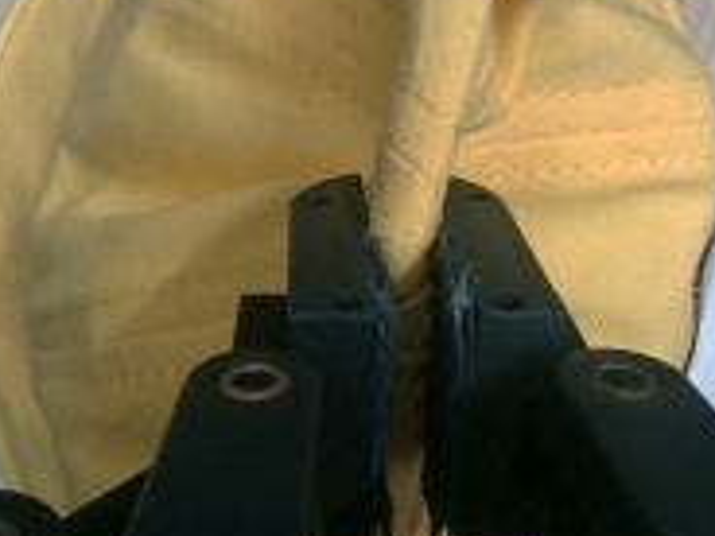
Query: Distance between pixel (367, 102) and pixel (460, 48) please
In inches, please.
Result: 1.7 in.
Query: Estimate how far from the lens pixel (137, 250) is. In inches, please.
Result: 5.9 in.
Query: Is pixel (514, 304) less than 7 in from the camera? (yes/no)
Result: Yes.
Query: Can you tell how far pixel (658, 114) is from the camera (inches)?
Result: 5.4 in.
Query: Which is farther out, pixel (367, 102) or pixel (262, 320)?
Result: Pixel (367, 102).
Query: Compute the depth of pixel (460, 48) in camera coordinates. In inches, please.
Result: 3.9 in.
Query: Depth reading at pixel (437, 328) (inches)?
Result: 3.6 in.
